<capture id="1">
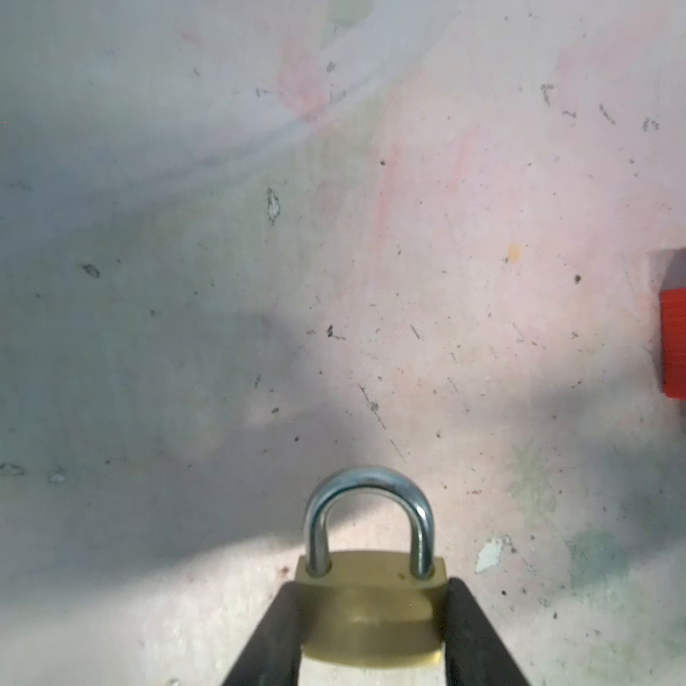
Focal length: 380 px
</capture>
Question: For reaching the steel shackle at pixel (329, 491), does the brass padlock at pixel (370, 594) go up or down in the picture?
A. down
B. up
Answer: B.

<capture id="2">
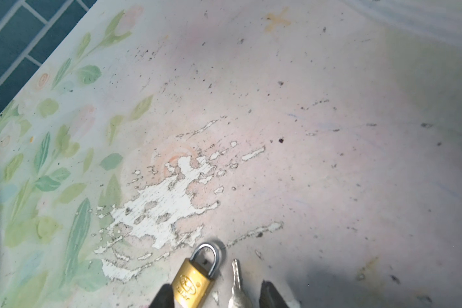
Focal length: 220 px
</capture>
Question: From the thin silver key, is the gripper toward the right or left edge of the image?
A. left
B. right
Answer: A.

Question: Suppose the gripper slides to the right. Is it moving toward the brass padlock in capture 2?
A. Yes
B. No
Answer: B.

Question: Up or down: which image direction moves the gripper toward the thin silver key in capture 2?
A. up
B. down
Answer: B.

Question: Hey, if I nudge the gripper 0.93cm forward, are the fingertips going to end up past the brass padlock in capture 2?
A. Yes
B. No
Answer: B.

